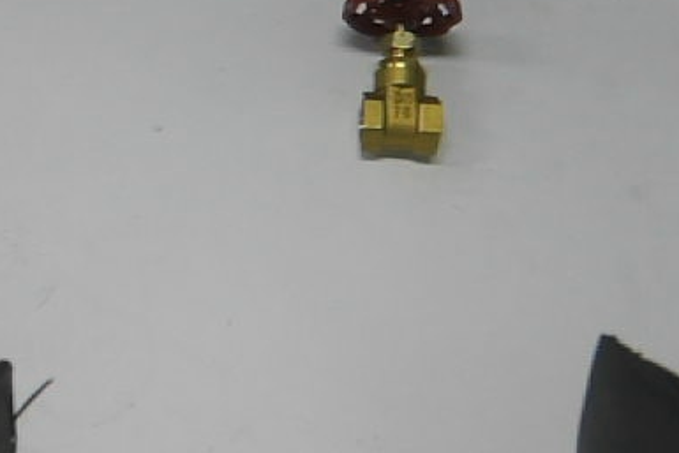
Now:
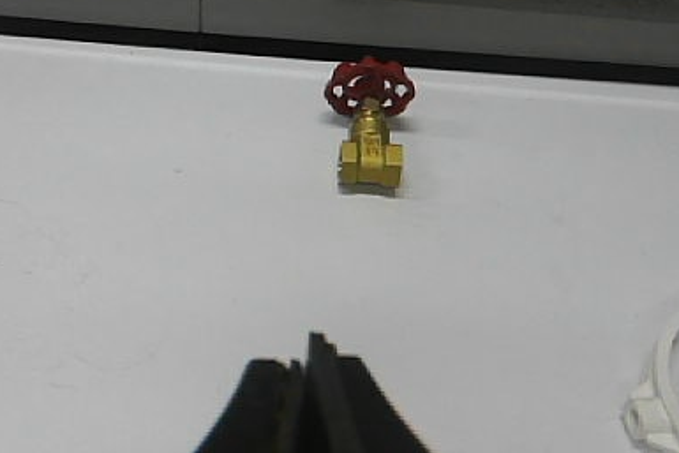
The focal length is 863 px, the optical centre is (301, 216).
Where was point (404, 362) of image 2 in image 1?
[434, 413]
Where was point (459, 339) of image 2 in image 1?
[502, 378]
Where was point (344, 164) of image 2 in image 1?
[367, 128]
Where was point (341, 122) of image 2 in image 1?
[364, 44]
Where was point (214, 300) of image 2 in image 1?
[204, 329]
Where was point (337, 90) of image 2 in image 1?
[360, 9]
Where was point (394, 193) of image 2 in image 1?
[430, 159]
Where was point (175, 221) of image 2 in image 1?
[155, 209]
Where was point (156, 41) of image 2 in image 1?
out of view
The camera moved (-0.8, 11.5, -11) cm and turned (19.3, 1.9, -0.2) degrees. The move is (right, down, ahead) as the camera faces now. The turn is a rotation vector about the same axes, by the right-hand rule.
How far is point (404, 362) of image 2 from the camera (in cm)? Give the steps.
Match in image 1: (434, 413)
Lens distortion: small
Without the rotation = (434, 413) rotated by (-19.3, -1.9, 0.2) degrees = (421, 757)
Shift in y = 757 − 362 = 395 px
Pixels from centre = 757 − 216 = 541 px
Depth = (focal length × move down − pixels from centre × move ahead) ÷ shift = (863 × 11.5 − 541 × (-11)) ÷ 395 = (9924.5 − (-5951)) ÷ 395 = 15875.5 ÷ 395 = 40.2 cm
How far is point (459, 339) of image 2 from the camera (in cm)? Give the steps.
Match in image 1: (502, 378)
Lens distortion: small
Without the rotation = (502, 378) rotated by (-19.3, -1.9, 0.2) degrees = (495, 711)
Shift in y = 711 − 339 = 372 px
Pixels from centre = 711 − 216 = 495 px
Depth = (focal length × move down − pixels from centre × move ahead) ÷ shift = (863 × 11.5 − 495 × (-11)) ÷ 372 = (9924.5 − (-5445)) ÷ 372 = 15369.5 ÷ 372 = 41.3 cm
